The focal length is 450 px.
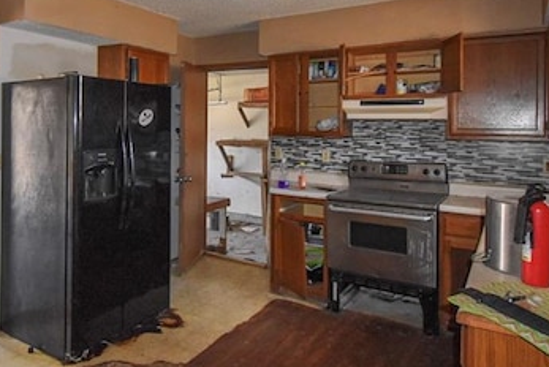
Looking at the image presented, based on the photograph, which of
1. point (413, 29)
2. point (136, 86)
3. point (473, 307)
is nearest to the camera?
point (473, 307)

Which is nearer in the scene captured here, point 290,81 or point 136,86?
point 136,86

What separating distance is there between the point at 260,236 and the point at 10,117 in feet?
12.8

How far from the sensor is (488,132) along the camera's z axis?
353 centimetres

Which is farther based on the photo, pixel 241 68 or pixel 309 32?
pixel 241 68

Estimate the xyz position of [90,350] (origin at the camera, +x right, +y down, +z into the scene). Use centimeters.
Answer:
(-116, 104, 283)

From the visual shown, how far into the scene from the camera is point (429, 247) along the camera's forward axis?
338 centimetres

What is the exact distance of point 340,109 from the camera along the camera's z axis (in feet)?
12.6

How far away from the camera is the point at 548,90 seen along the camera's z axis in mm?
3357

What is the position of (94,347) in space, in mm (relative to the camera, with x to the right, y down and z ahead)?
(-1149, 1026, 2848)

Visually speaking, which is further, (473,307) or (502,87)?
(502,87)

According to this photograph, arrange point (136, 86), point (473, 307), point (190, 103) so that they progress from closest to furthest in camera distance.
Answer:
point (473, 307), point (136, 86), point (190, 103)

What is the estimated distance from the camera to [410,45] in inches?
140

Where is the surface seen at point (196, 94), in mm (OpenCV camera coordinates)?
(-811, -930, 4545)

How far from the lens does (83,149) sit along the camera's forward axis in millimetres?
2596

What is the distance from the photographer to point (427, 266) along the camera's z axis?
3396 mm

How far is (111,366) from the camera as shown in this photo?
2738mm

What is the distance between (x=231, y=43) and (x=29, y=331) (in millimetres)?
3163

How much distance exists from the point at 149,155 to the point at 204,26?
5.47 ft

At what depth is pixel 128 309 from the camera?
3090 mm

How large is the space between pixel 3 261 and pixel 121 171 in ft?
3.48

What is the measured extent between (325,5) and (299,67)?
575 mm

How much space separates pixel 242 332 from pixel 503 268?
177cm
